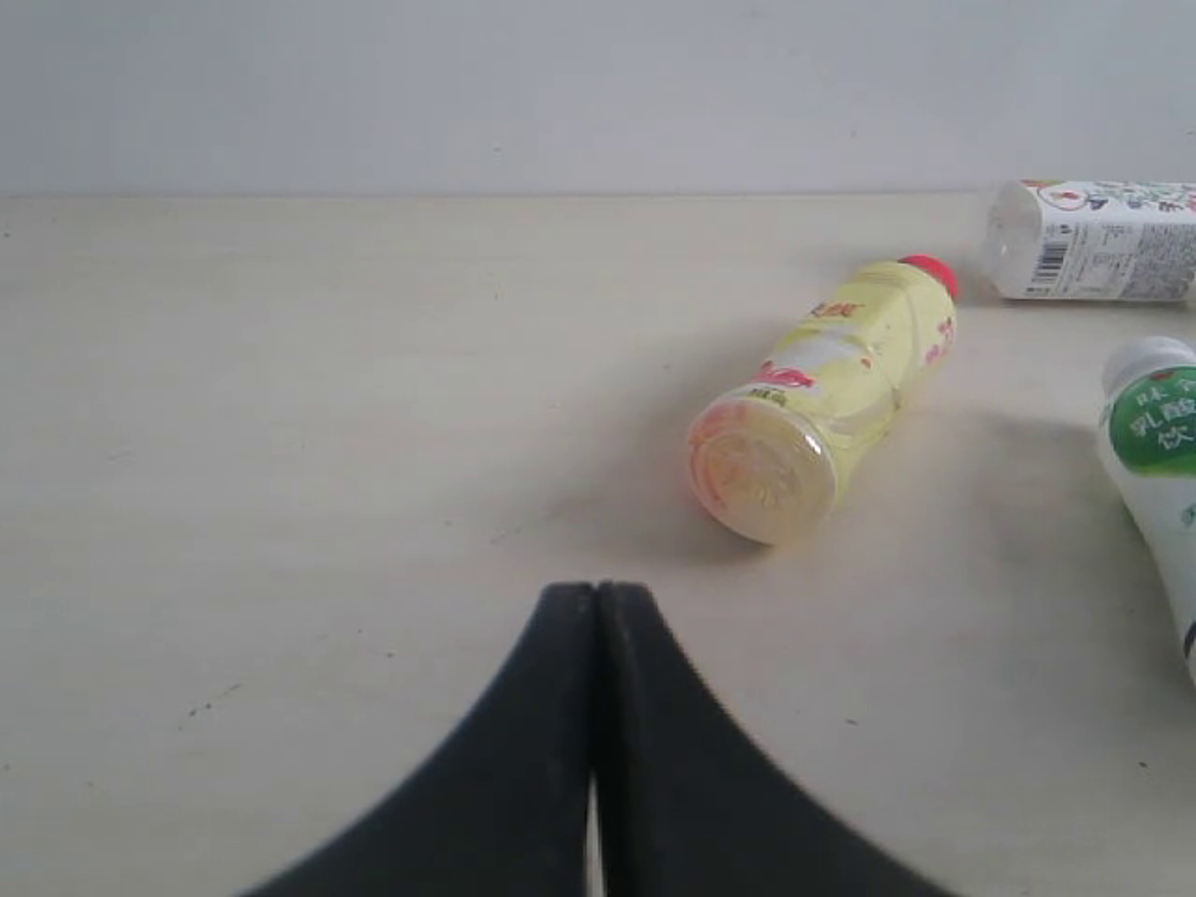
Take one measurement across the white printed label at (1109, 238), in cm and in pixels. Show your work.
Actual size ≈ 6.8 cm
Opposite edges: (1109, 182), (1109, 299)
Size in pixels = 299 − 182 = 117 px
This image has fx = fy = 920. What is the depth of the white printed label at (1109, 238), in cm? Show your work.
Depth = focal length × actual size ÷ size in pixels = 920 × 6.8 ÷ 117 = 53.5 cm
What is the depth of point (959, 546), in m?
0.38
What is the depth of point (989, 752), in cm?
29.7
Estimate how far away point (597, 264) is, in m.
0.58
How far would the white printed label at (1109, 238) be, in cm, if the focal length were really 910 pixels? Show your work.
Depth = focal length × actual size ÷ size in pixels = 910 × 6.8 ÷ 117 = 52.9 cm
